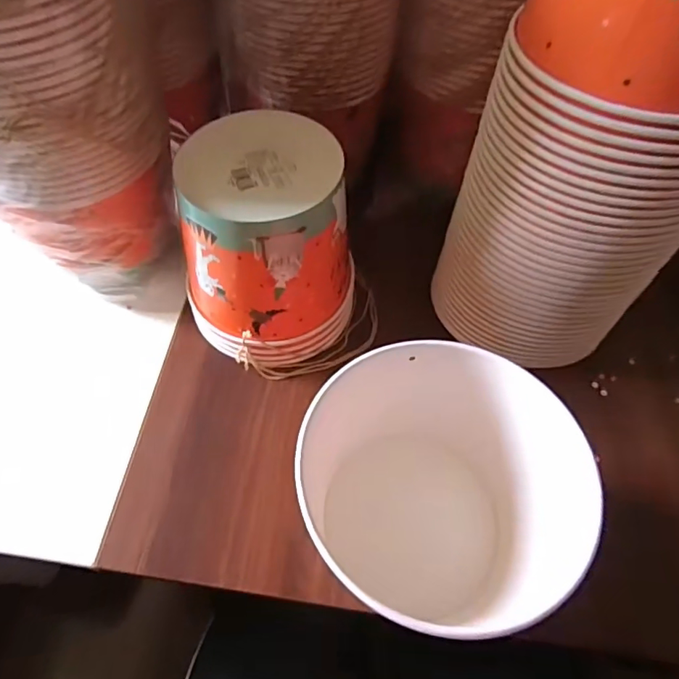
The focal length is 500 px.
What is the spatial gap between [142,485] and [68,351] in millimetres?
345

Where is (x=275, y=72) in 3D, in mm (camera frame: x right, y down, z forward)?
(-62, -255, 462)

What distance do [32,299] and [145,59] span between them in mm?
379

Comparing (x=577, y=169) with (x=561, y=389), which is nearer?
(x=577, y=169)

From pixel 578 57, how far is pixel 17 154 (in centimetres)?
37.3

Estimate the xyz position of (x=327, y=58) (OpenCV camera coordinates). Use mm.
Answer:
(-12, -256, 442)

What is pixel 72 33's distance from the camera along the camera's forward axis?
306 mm

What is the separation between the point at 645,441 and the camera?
18.14 inches

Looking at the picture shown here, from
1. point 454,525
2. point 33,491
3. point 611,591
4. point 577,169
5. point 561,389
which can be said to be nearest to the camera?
point 577,169

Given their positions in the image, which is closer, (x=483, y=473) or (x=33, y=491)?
(x=483, y=473)

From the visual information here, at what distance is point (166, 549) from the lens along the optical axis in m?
0.39

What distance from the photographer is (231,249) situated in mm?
363

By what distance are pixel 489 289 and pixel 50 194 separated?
0.38m

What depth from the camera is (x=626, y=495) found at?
44.0cm

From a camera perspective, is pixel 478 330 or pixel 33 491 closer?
pixel 478 330

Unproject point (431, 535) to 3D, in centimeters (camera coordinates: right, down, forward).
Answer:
(6.7, 14.4, 38.9)

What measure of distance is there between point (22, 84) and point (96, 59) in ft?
0.17

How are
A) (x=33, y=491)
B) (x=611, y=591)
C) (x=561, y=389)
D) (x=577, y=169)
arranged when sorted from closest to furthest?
(x=577, y=169) < (x=611, y=591) < (x=561, y=389) < (x=33, y=491)

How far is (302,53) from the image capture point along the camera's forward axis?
1.435ft

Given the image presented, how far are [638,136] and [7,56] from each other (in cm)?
38.2

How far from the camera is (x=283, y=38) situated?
43.2 centimetres

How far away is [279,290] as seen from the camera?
1.298ft

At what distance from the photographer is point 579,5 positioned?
25.8 cm
